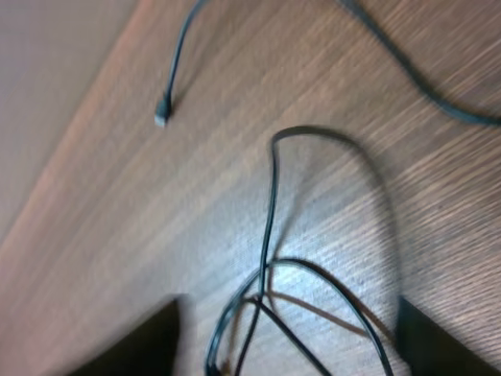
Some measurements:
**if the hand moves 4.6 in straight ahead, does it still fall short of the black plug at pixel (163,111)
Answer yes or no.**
yes

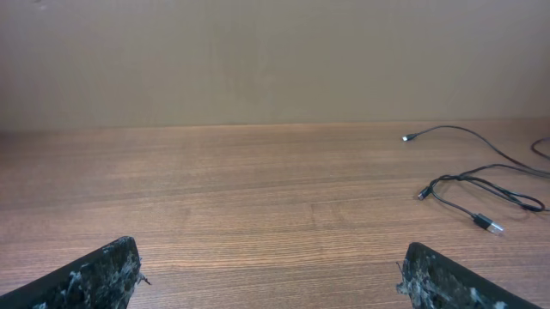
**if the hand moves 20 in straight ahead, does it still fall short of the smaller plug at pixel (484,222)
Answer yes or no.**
no

